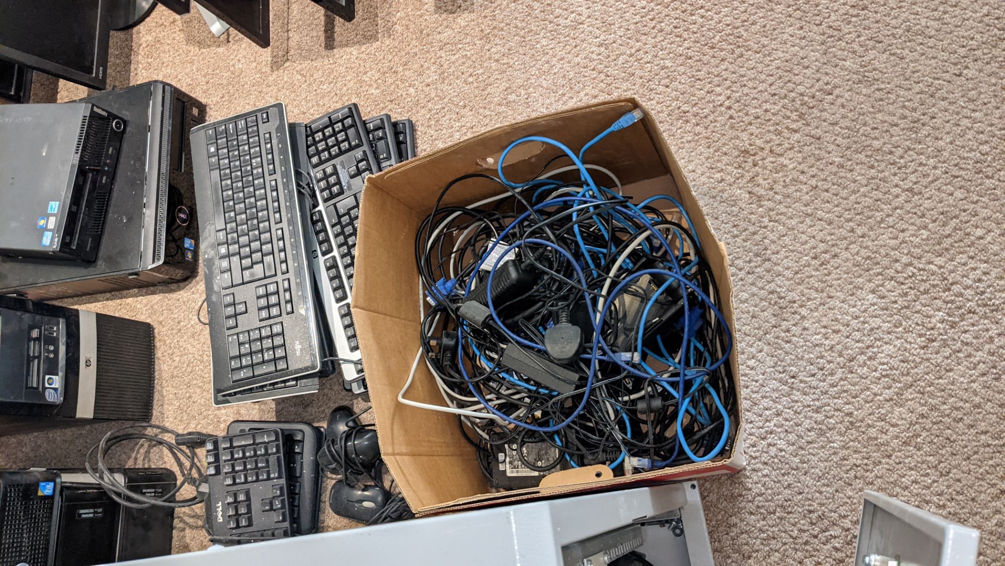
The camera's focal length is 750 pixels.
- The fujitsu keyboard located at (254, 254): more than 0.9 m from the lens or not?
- Yes
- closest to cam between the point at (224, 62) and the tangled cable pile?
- The tangled cable pile
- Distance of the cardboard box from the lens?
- 1.02 m
